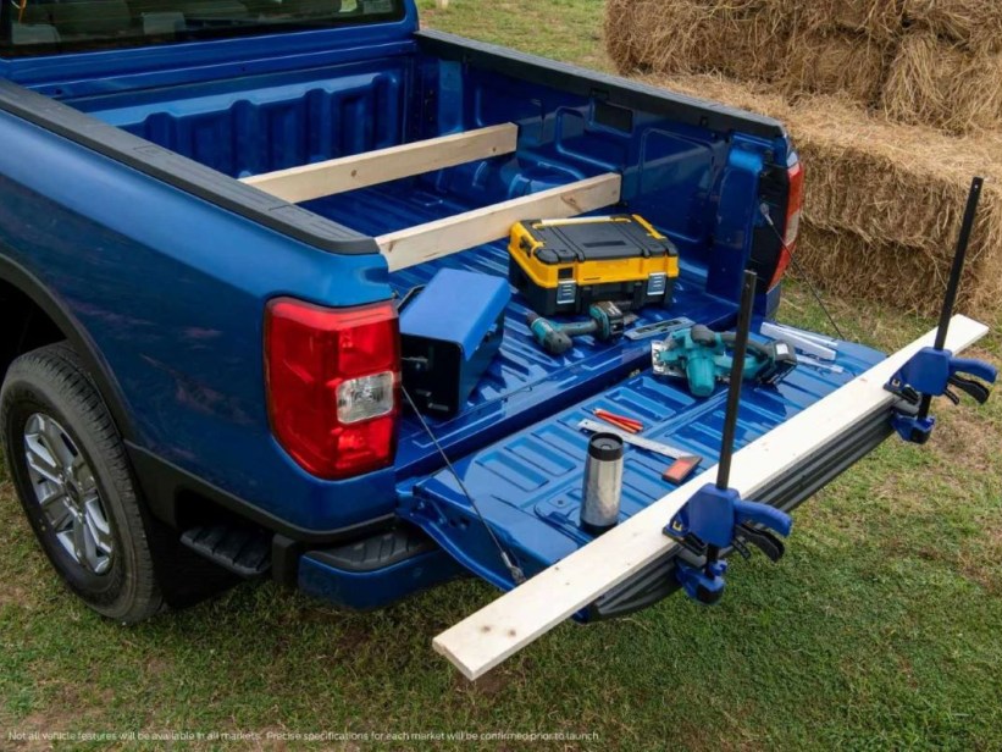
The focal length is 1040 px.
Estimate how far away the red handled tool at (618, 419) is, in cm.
286.9
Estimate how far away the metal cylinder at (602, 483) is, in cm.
235.5
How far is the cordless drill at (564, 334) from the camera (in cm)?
325.2
